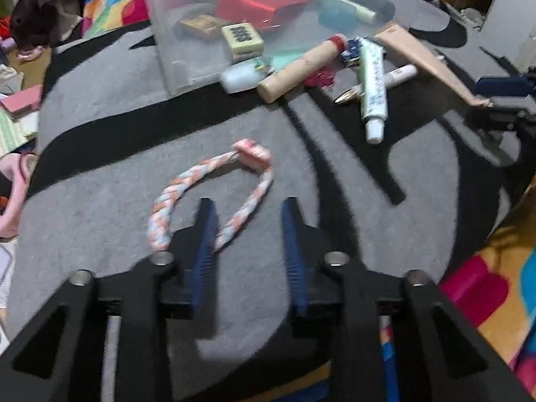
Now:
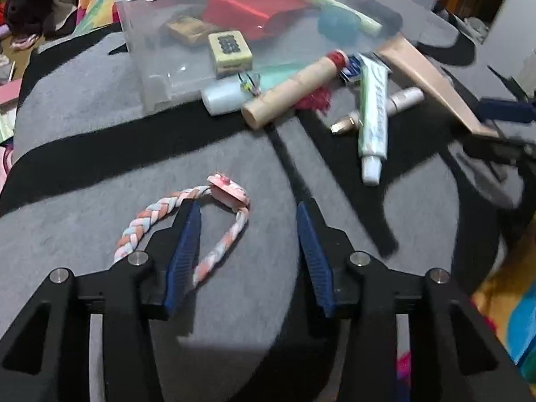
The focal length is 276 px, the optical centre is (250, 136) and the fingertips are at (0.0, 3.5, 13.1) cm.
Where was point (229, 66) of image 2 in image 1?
[242, 52]
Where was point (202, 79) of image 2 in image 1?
[219, 65]
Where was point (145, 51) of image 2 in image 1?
[167, 42]
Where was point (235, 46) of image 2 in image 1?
[247, 35]
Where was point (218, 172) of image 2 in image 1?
[243, 138]
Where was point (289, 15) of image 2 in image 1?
[293, 9]
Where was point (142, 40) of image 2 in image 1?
[164, 31]
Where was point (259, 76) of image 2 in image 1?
[271, 58]
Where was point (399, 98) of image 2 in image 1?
[395, 73]
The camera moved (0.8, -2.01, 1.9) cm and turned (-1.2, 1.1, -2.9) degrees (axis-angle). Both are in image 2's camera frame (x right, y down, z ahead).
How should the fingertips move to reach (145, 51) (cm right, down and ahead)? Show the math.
In image 1: (167, 42)
Lens distortion: too large to triangulate
Depth ≈ 13.7 cm
Right of the camera ≈ -5.7 cm
Down from the camera ≈ -4.6 cm
Offset = (right, down, depth) - fingertips = (-5.7, -4.6, 13.7) - (0.0, 3.5, 13.1) = (-5.7, -8.1, 0.6) cm
Would closing now pinch that exact spot? no
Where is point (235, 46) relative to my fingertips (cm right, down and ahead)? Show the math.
In image 1: (247, 35)
Lens distortion: too large to triangulate
Depth ≈ 16.0 cm
Right of the camera ≈ -0.9 cm
Down from the camera ≈ -5.4 cm
Offset = (right, down, depth) - fingertips = (-0.9, -5.4, 16.0) - (0.0, 3.5, 13.1) = (-0.9, -8.9, 2.9) cm
Would closing now pinch that exact spot? no
